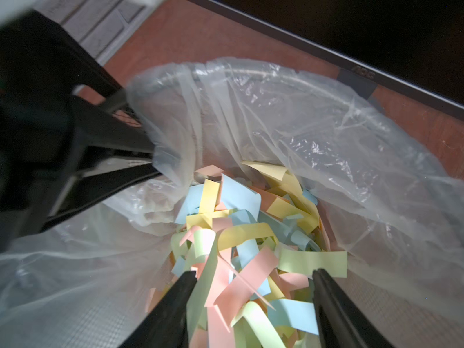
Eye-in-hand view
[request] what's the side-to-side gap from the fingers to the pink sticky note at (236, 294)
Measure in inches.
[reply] 0.7 inches left
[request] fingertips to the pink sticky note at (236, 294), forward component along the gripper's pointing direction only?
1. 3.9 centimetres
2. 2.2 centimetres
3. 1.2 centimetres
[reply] 1
